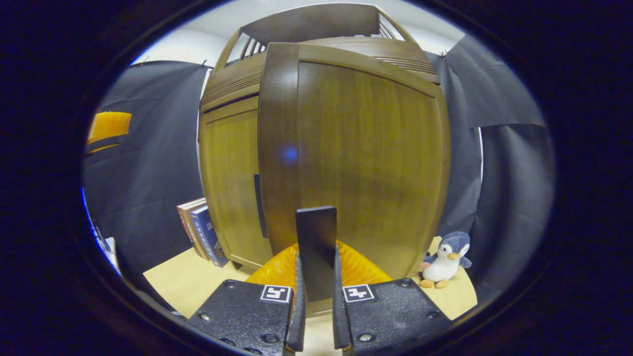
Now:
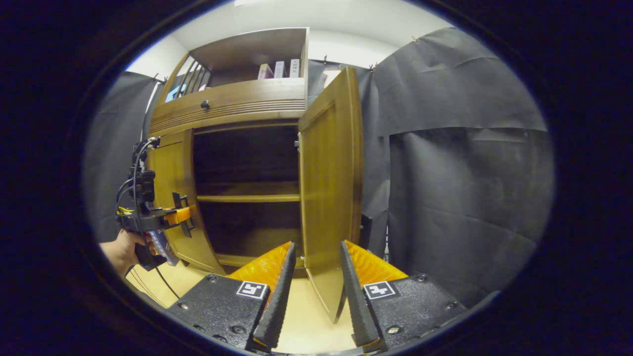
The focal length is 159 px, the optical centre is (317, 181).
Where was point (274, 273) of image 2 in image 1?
on the gripper
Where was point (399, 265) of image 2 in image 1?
[472, 276]
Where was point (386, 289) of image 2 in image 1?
on the gripper
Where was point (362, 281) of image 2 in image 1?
on the gripper
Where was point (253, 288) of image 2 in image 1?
on the gripper
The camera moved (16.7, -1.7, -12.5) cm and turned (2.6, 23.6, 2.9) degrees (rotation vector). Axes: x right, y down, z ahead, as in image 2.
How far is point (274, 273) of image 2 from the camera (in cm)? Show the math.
Match in image 1: it moves with the camera, so can't triangulate
Estimated depth ≈ 8.7 cm
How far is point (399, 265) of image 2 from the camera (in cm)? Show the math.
Match in image 1: (472, 276)
Lens distortion: too large to triangulate
Estimated depth ≈ 80.8 cm
